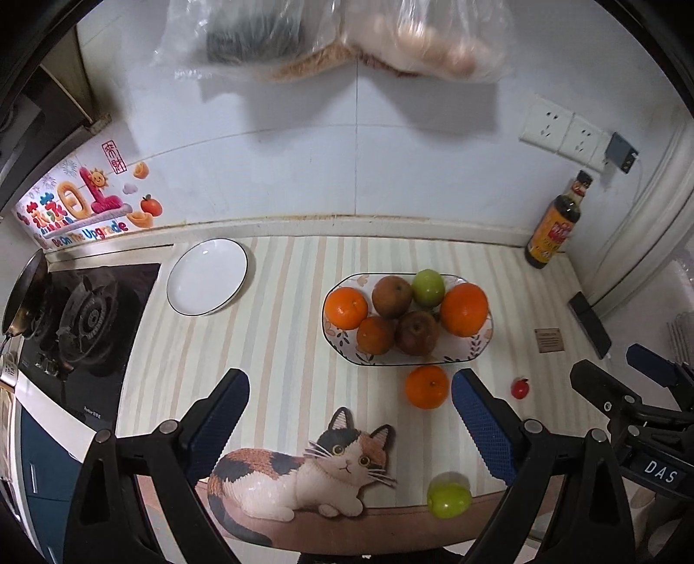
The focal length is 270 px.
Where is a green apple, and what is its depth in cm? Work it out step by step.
Pixel: (427, 286)
Edges: (426, 269), (431, 308)
Size in the image = √((431 − 426)² + (308 − 269)²) = 39 px
Real size ≈ 6.0 cm
Depth = focal length × real size ÷ size in the image = 270 × 6.0 ÷ 39 = 41.5 cm
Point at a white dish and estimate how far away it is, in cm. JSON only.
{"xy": [208, 275], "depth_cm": 46.5}
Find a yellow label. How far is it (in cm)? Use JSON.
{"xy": [555, 227], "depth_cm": 39.0}
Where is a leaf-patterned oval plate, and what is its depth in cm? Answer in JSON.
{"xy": [451, 349], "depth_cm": 38.5}
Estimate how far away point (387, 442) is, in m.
0.33
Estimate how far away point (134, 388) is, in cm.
34.8
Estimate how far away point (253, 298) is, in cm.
44.8
